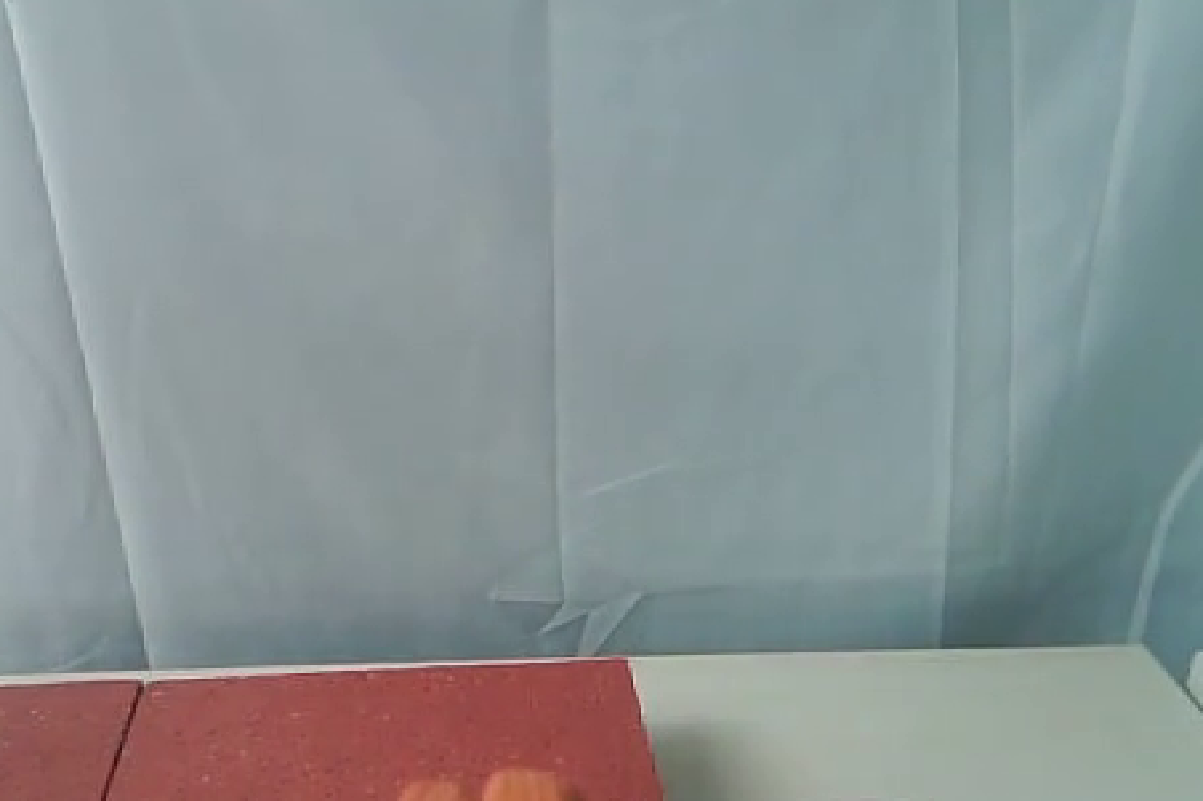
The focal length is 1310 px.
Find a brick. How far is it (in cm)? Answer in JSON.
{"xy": [235, 757], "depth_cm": 58.3}
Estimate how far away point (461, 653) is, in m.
0.777
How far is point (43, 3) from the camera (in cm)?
60.5
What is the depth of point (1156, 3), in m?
0.606
